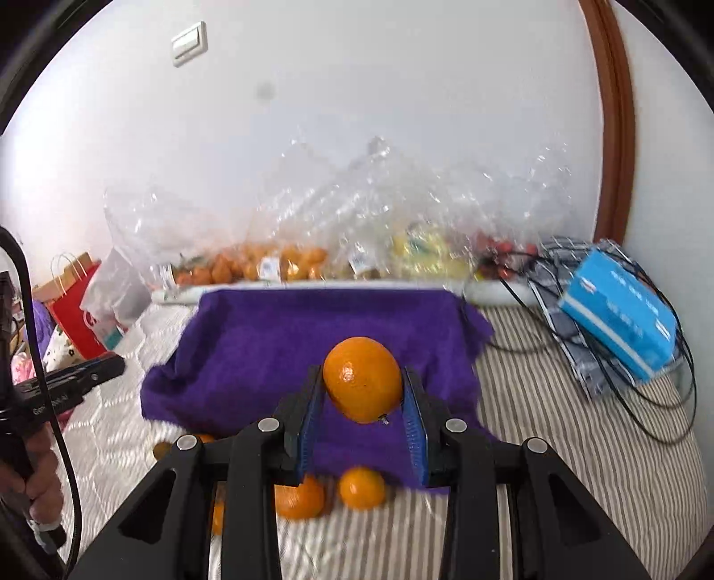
### Say the depth of the surface at (265, 319).
14.1 in

### how about the surface at (463, 254), is it farther than 17 in from the camera
Reply YES or NO.
NO

### Okay, the surface at (371, 243) versus the surface at (463, 325): which one's closer to the camera?
the surface at (463, 325)

### depth check: the surface at (261, 342) beyond the surface at (173, 141)? Reply YES or NO.
NO

### What's the z-distance of the surface at (360, 238) from the camera?
15.2 in

